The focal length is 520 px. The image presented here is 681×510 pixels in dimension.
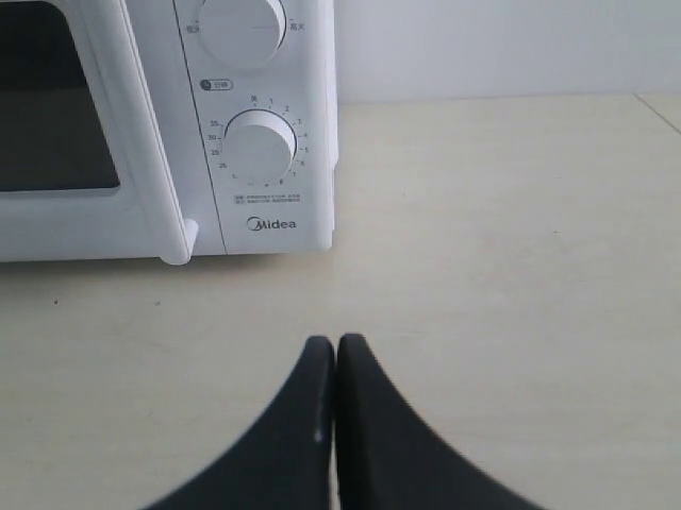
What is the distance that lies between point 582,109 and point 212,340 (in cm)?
50.7

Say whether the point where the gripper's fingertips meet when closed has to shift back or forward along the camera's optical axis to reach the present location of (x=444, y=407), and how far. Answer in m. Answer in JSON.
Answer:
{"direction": "forward", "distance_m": 0.184}

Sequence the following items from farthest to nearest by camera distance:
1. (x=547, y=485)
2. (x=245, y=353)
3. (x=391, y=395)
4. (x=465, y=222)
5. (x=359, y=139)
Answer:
(x=359, y=139), (x=465, y=222), (x=245, y=353), (x=547, y=485), (x=391, y=395)

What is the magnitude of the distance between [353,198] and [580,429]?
0.269m

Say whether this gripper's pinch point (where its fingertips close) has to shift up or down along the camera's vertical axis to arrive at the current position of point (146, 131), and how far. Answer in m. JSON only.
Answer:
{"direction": "up", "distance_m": 0.089}

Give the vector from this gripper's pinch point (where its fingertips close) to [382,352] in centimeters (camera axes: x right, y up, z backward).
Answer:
(2.9, -4.6, -21.8)

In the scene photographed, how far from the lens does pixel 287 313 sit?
369mm

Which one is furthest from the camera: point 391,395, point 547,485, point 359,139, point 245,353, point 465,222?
point 359,139

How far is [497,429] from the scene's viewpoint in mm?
291

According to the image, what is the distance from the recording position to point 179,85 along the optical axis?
0.314 meters

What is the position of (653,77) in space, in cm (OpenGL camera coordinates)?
(38.1, 18.6, -64.0)

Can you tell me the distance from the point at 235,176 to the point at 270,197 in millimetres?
27

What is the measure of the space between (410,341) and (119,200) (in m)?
0.216

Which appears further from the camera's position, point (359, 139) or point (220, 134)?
point (359, 139)

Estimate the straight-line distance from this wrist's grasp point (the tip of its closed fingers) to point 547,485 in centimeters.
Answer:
20.3

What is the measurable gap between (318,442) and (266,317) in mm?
298

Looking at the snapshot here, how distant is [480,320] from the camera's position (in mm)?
357

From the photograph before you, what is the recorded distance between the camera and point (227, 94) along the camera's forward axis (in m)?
0.314

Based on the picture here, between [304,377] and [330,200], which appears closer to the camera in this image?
[304,377]

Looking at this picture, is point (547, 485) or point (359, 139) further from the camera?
point (359, 139)

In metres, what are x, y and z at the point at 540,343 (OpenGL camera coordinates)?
(0.129, -0.073, -0.339)

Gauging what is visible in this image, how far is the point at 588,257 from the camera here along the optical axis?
406 mm

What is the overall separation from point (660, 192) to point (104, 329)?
1.554 ft

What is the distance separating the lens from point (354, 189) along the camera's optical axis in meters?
0.499

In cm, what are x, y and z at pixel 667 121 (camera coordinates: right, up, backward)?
(36.7, 12.2, -59.0)

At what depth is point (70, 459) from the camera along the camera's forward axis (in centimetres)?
28.7

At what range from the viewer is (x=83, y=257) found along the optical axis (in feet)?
1.289
